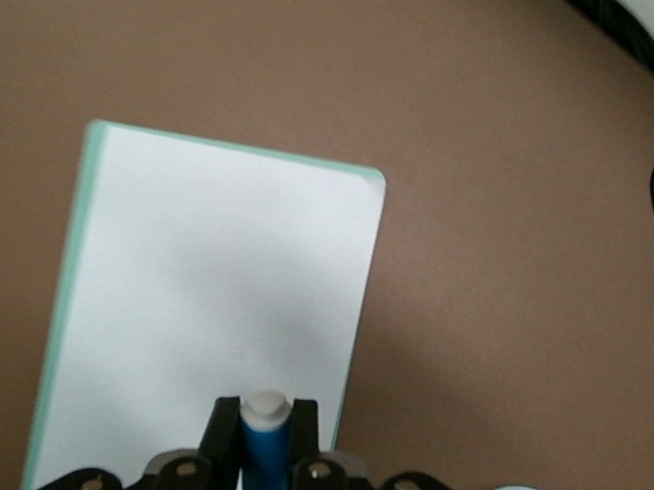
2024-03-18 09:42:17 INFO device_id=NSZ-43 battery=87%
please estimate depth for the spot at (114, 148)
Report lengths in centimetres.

Around 38.3cm.

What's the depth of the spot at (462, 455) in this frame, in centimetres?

Around 37.6cm.

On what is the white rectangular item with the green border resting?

It is resting on a brown surface.

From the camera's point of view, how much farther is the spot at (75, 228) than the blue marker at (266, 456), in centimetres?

Around 24.2cm.

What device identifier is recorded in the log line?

NSZ-43

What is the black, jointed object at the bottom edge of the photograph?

A robotic gripper

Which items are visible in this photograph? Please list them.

Notebook or whiteboard, marker, black gripper, brown surface

